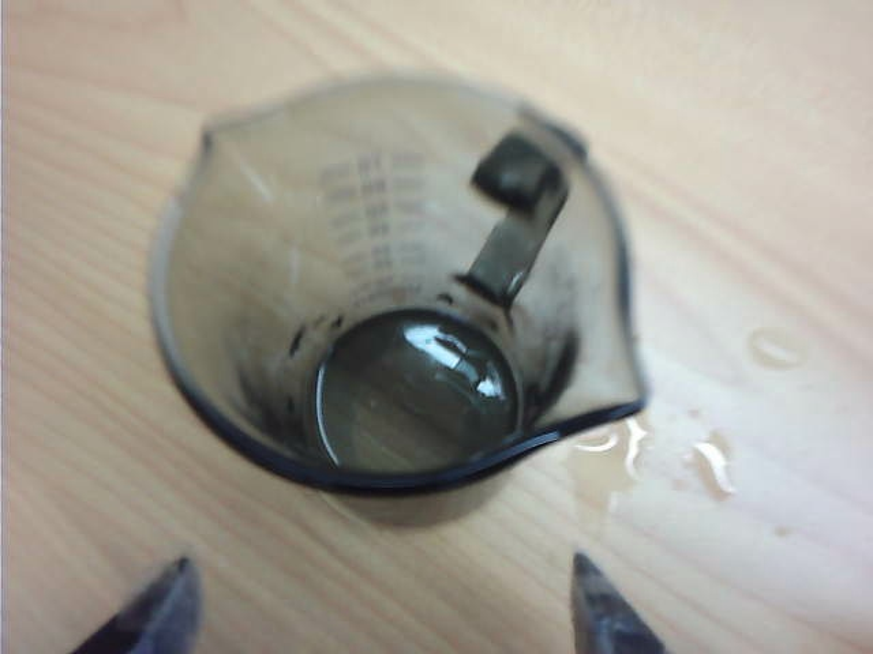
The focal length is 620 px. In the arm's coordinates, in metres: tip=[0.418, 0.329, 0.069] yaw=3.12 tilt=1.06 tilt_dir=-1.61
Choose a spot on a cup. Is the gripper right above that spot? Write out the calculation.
Cup: pixel (397, 301)
Going straight down, the gripper lands at: (395, 587)
Error right in the image ≈ -0.002 m
Error up in the image ≈ 0.059 m
Image right, in the arm's axes = (cos(yaw), sin(yaw)) = (cos(3.12), sin(3.12)) = (-1.000, 0.022)
Image up, in the arm's axes = (-sin(yaw), cos(yaw)) = (-0.022, -1.000)
Move = error right × image right + error up × image up = -0.002 × (-1.000, 0.022) + 0.059 × (-0.022, -1.000) = (0.001, -0.059) m
Target = tip + move = (0.418, 0.329) + (0.001, -0.059) = (0.419, 0.270) m
Length of the move = √(0.001² + (-0.059)²) = 0.059 m
Lined up (within 0.02 m)? 0.059 ≥ 0.02, so no
